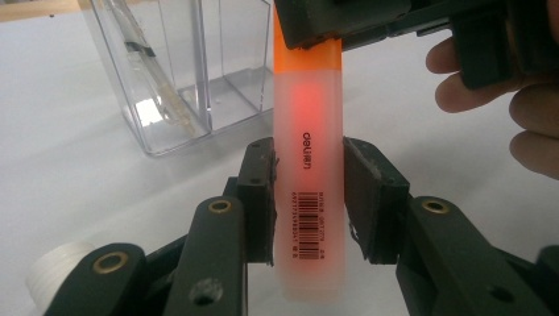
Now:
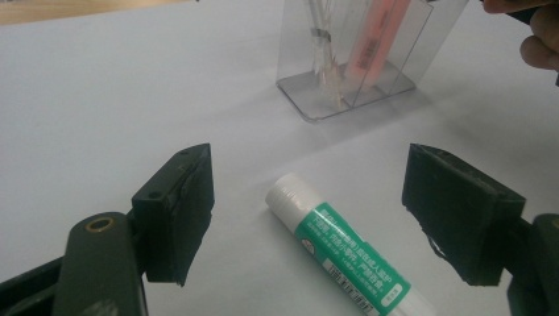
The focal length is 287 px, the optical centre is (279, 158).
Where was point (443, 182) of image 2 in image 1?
on the gripper
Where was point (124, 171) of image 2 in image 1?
out of view
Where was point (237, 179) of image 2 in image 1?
[25, 252]
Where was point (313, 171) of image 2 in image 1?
[139, 225]
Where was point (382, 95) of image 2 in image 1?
[252, 113]
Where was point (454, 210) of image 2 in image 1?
on the gripper
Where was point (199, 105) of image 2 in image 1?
[6, 151]
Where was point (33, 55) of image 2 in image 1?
out of view
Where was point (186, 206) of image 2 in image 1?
on the gripper
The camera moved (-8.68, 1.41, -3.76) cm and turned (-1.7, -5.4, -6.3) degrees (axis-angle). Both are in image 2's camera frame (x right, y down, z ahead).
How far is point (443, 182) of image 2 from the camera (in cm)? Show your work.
Same point in image 1: it moves with the camera, so can't triangulate
Depth ≈ 8.1 cm
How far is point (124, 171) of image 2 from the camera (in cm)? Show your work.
Same point in image 1: out of view, so can't triangulate
Depth ≈ 18.3 cm
